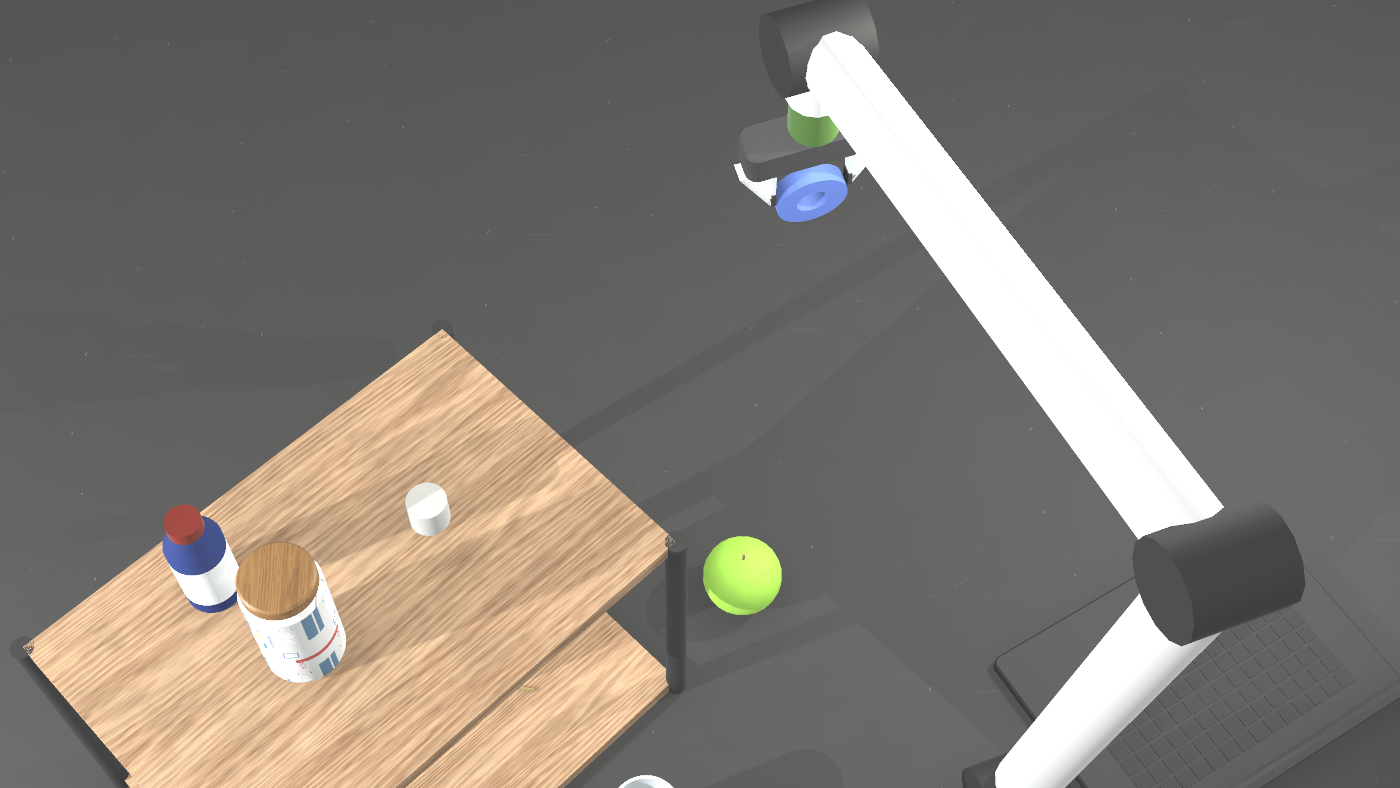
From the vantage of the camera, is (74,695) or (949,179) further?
(74,695)

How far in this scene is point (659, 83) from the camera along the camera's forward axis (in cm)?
224.6

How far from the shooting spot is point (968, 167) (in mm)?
2179

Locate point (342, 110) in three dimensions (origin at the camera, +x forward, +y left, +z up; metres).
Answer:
(2.216, 0.447, 0.355)

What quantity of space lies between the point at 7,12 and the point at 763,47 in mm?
1256

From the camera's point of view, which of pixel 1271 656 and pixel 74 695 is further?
pixel 1271 656

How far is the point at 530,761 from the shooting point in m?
1.751

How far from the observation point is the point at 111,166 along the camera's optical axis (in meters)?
2.164

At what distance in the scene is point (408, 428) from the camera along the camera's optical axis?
1.600 metres

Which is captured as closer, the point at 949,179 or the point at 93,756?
the point at 949,179

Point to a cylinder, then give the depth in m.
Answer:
[428, 509], 1.520 m

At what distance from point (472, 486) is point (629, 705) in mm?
341

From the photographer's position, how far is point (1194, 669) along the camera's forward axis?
1816 mm

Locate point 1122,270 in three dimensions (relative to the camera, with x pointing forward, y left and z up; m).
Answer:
(2.099, -0.501, 0.146)

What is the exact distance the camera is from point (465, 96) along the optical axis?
223.0 cm

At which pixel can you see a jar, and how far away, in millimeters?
[290, 611], 1360 millimeters

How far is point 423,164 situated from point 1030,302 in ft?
3.637

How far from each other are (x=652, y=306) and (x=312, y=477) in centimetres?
59.6

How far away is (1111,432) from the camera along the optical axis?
46.14 inches
